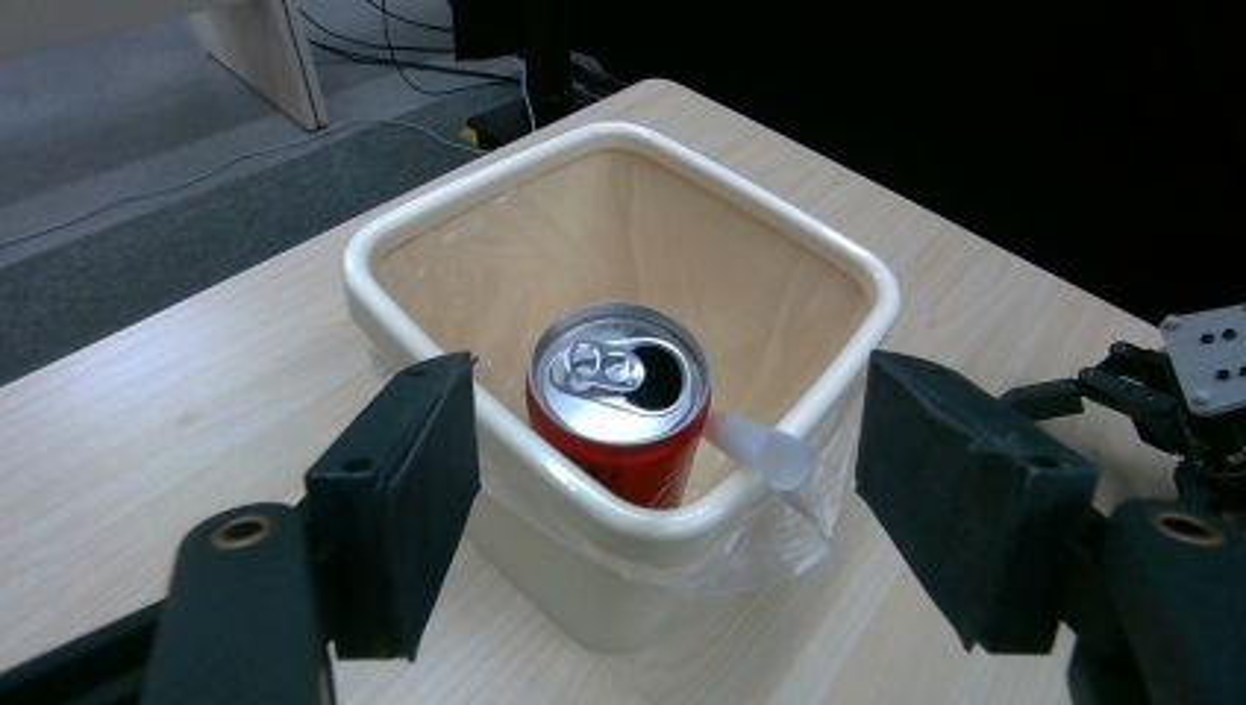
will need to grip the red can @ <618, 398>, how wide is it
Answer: 53 millimetres
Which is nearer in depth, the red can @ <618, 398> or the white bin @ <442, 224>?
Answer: the red can
